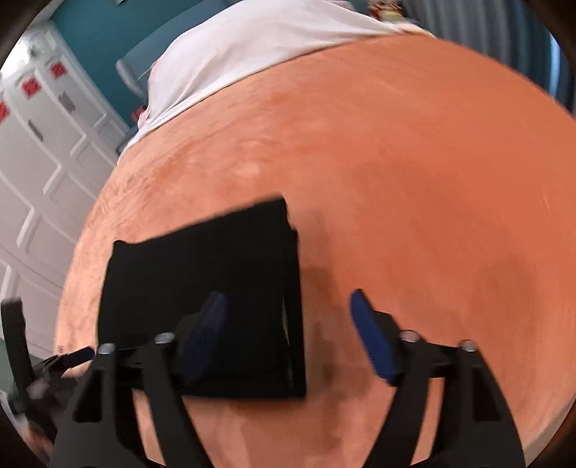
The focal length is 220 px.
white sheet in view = true
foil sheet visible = false
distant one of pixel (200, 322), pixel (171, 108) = pixel (171, 108)
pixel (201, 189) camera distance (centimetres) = 34.3
